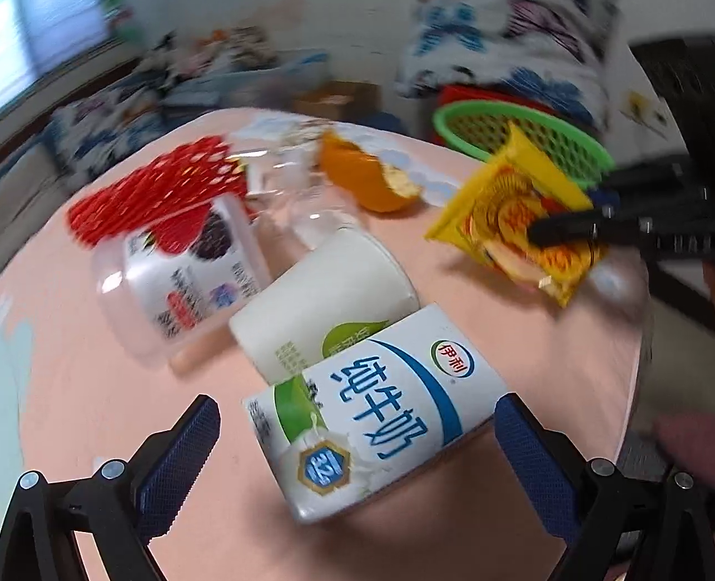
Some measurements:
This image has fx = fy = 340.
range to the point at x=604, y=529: 4.2cm
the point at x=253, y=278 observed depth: 18.0cm
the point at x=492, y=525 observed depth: 13.2cm
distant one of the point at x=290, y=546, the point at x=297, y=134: the point at x=297, y=134
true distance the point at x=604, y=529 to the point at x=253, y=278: 18.2cm
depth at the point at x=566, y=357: 18.7cm
